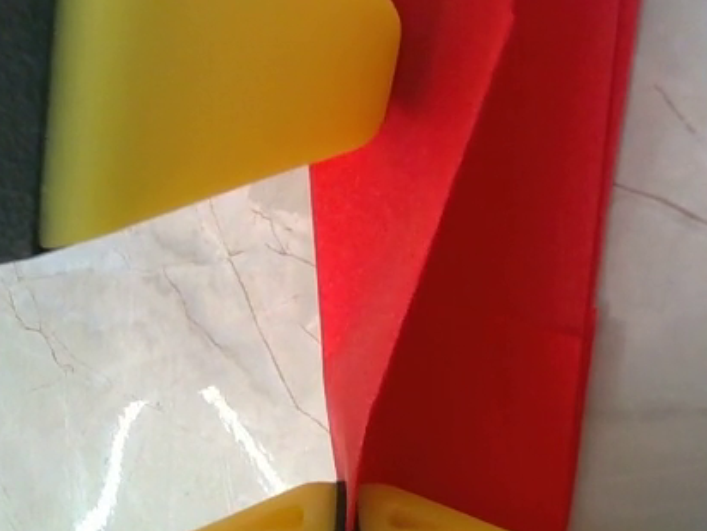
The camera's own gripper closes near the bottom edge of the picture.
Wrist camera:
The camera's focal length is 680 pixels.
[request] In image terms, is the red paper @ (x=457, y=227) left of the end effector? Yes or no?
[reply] no
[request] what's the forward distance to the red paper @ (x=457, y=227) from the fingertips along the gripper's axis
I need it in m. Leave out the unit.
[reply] 0.010
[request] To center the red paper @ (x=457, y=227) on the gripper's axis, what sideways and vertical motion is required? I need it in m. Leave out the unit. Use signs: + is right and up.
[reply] (0.014, 0.039)
